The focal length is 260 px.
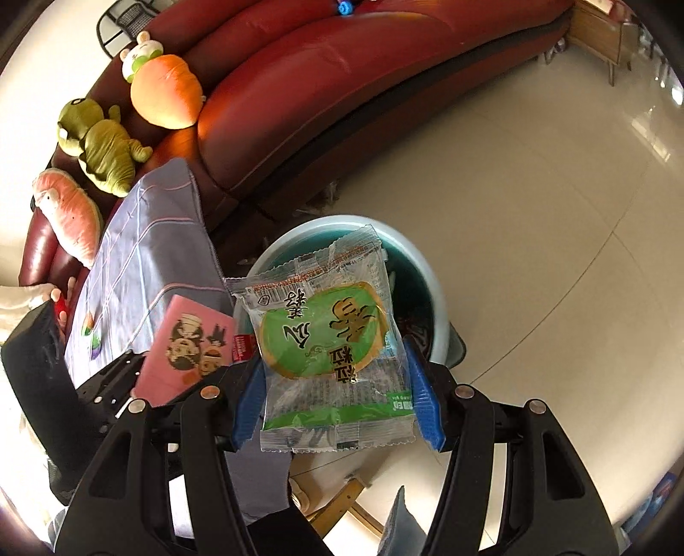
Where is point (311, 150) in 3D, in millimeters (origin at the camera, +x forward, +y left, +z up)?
(571, 64, 298)

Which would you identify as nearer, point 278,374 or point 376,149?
point 278,374

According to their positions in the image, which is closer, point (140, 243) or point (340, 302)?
point (340, 302)

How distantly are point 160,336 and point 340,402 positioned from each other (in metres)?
0.12

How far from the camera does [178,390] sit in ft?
0.43

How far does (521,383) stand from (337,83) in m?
0.79

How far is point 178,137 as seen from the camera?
2.179ft

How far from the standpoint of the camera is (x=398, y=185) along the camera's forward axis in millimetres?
748

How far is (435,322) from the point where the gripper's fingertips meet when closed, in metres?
0.11

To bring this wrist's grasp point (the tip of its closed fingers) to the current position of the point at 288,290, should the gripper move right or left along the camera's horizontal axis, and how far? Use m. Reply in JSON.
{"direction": "left", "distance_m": 0.023}

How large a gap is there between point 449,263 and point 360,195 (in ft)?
1.13

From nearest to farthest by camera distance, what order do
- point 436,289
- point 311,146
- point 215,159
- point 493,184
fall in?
point 436,289
point 215,159
point 311,146
point 493,184

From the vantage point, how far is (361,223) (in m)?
0.26

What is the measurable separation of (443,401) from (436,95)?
795mm

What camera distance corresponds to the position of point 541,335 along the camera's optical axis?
0.48 m

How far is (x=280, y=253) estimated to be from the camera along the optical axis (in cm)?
30.0

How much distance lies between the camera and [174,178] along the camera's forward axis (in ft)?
1.52

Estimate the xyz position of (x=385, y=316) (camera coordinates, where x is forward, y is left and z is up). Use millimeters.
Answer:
(102, -19, -16)

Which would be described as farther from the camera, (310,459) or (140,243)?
(310,459)

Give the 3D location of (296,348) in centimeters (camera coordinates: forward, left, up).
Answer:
(10.1, 1.7, -2.9)

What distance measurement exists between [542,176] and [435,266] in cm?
45.9

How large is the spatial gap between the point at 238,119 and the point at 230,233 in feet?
1.01

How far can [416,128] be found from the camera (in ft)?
2.55

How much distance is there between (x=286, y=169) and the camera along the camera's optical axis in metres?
0.58

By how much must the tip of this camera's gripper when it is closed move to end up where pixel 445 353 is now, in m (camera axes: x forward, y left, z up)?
(0.066, -0.086, -0.026)

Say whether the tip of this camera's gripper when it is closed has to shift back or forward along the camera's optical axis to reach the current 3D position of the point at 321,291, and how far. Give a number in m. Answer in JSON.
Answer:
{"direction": "back", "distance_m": 0.022}

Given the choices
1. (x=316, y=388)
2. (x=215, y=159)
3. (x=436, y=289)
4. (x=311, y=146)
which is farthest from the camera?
(x=311, y=146)
